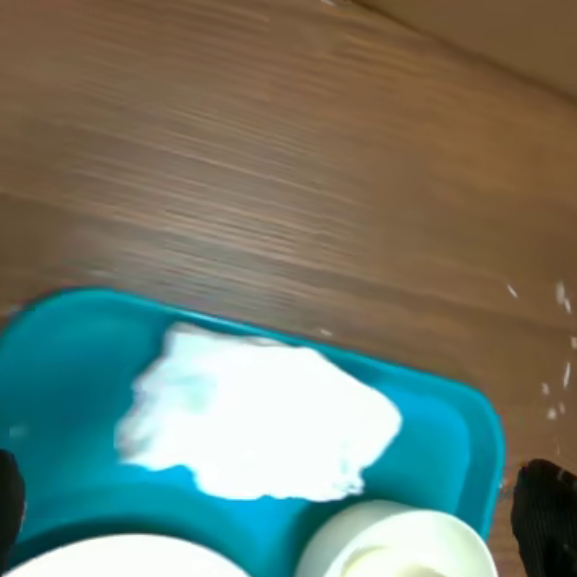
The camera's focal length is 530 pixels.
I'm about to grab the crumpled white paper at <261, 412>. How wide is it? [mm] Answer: 88 millimeters.
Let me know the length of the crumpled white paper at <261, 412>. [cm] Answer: 13.2 centimeters.
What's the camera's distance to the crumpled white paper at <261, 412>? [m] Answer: 0.274 meters.
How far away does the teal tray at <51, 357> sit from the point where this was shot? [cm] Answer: 25.7 centimeters.
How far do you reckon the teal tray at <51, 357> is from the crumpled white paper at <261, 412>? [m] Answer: 0.109 meters.
